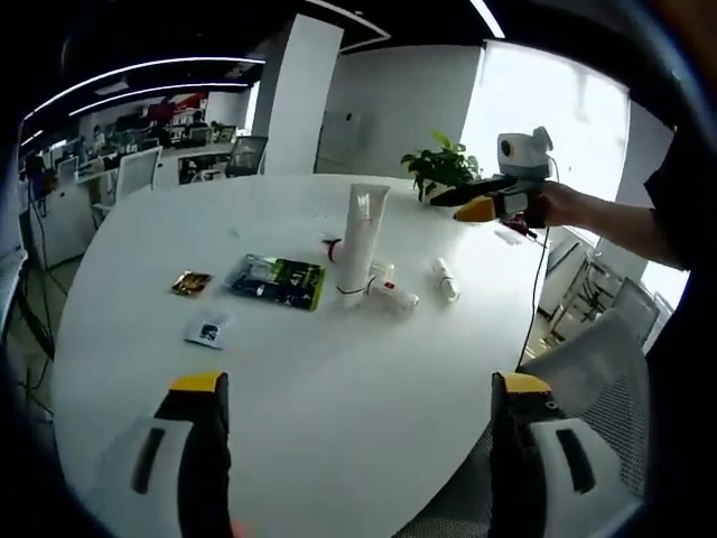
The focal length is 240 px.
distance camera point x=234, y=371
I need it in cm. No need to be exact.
22 cm

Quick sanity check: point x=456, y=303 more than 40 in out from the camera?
no

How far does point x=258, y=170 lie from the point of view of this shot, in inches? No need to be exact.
70 in

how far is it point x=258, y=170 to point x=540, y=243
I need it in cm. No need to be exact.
220 cm

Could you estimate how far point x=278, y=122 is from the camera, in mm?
2270 mm

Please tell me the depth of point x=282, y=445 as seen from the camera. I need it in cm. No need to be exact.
17 cm

